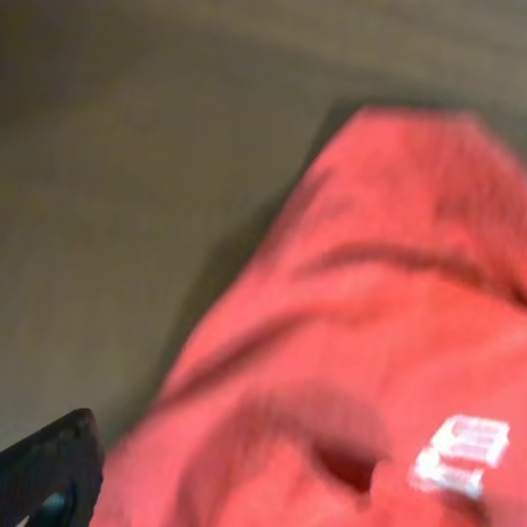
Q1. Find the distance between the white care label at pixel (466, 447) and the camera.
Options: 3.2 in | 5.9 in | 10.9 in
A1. 10.9 in

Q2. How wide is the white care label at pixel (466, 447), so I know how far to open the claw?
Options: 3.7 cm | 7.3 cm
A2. 3.7 cm

